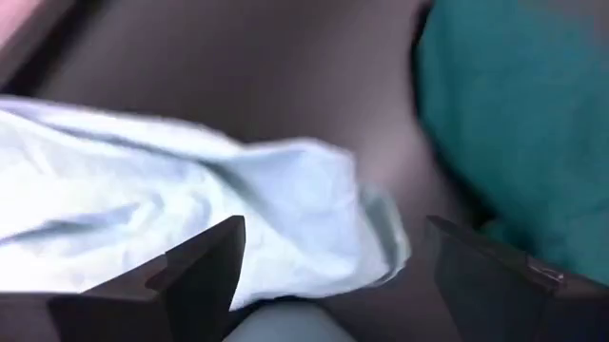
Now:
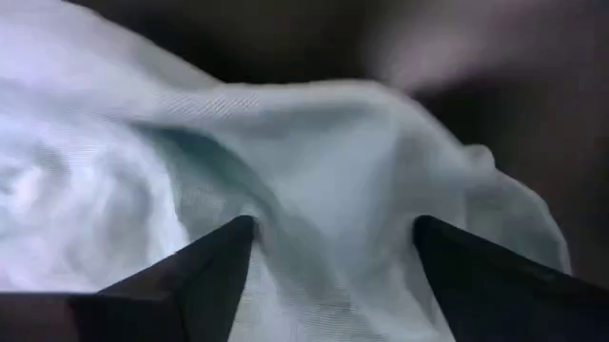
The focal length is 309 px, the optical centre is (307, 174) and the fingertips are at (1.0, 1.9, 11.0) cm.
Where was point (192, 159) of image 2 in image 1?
[231, 186]
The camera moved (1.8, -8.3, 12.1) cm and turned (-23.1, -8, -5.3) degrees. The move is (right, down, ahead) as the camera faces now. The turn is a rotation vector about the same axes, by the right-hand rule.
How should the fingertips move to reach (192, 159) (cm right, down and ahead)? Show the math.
Same point in image 1: (231, 186)
Lens distortion: small
Without the rotation = (231, 186) rotated by (23.1, 8, 5.3) degrees = (277, 52)
Shift in y = 52 - 159 = -107 px
Pixels from centre = 52 - 174 = -122 px
Depth = (focal length * move down - pixels from centre * move ahead) / shift = (309 * (-8.3) - (-122) * 12.1) / (-107) = (-2564.7 - (-1476.2)) / (-107) = -1088.5 / (-107) = 10.2 cm
Right of the camera = (x - centre x) * depth / focal length = (192 - 307) * 10.2 / 309 = -3.8 cm
Down from the camera = (y - centre y) * depth / focal length = (159 - 174) * 10.2 / 309 = -0.5 cm
Offset = (right, down, depth) - fingertips = (-3.8, -0.5, 10.2) - (1.0, 1.9, 11.0) = (-4.8, -2.4, -0.8) cm
If I closed now, would that point be between the fingertips? no
